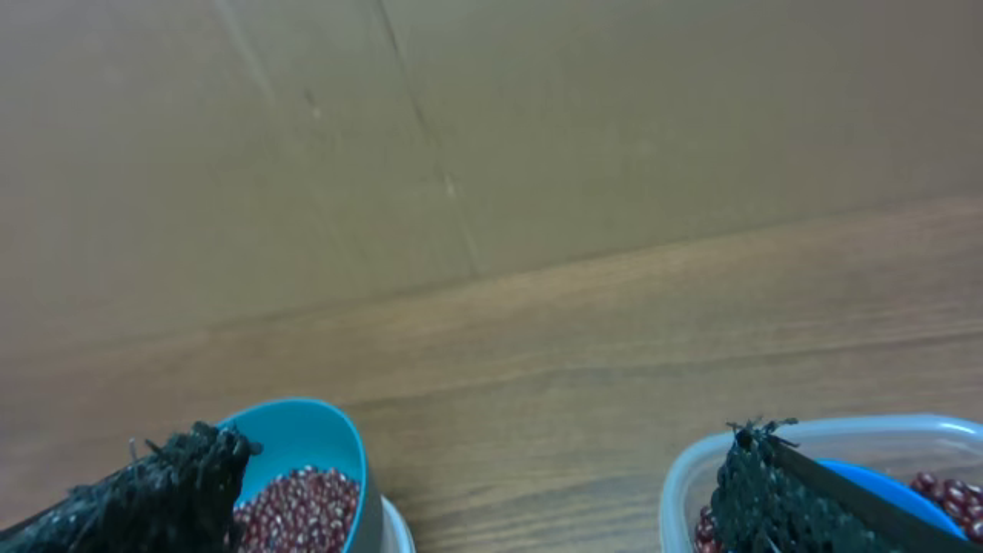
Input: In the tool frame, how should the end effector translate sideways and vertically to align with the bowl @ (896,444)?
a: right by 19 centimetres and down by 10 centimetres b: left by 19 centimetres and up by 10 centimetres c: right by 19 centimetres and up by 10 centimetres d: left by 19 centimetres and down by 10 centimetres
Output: a
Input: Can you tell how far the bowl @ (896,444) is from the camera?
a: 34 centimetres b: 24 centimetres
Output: b
